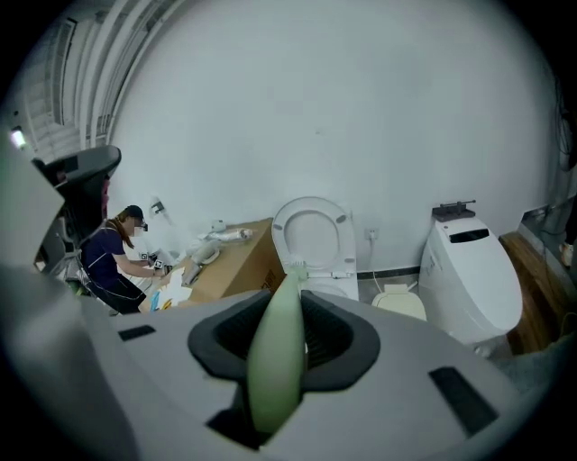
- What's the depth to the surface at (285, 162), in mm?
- Its depth is about 661 millimeters.
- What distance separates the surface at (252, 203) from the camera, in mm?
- The camera is 846 millimeters from the surface at (252, 203).
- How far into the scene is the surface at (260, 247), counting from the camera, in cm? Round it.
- About 72 centimeters.
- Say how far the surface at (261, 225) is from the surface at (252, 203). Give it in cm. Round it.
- approx 15 centimeters
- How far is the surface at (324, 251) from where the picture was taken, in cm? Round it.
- Looks like 60 centimeters.
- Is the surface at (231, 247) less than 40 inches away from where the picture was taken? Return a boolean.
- true
